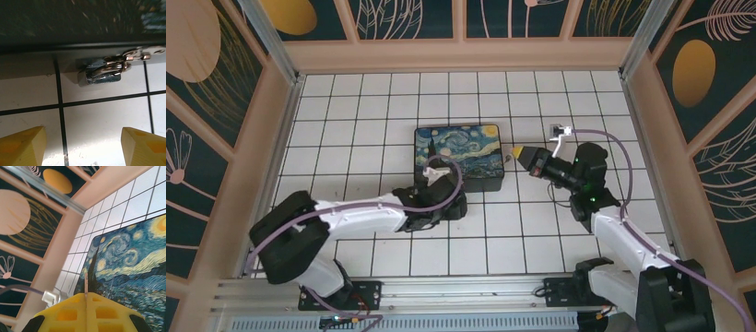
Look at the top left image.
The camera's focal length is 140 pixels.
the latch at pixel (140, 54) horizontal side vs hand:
Right.
